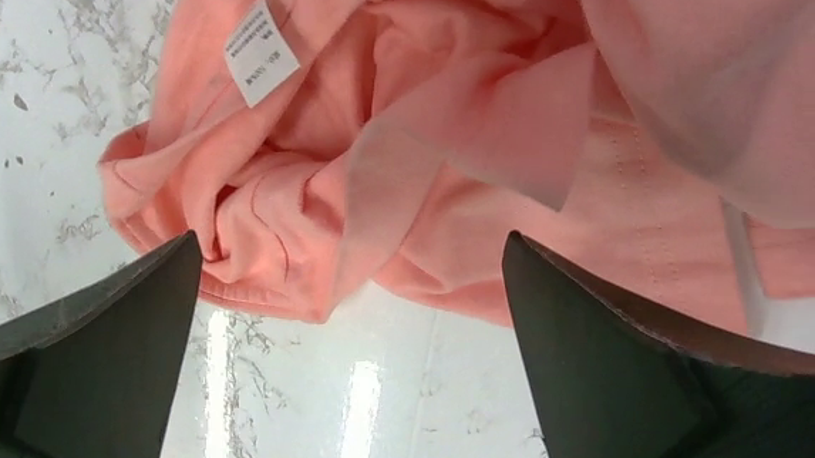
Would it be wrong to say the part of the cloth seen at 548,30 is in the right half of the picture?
no

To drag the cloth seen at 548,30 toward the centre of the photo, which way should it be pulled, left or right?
left

